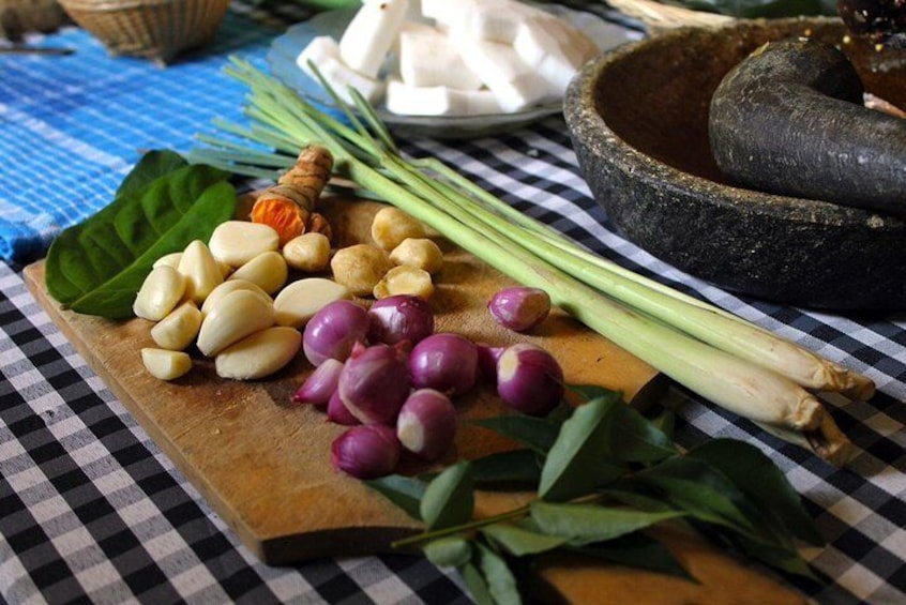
1. Report the depth value at the green leafy branch.
20.0 inches
2. How do the turmeric root and the wooden cutting board compare, which is closer to the camera?
The wooden cutting board
3. which is nearer, the point at (752,271) or the point at (50,160)
The point at (752,271)
4. From this vantage point, how far off is the lemongrass stalk at (567,290)?
23.7 inches
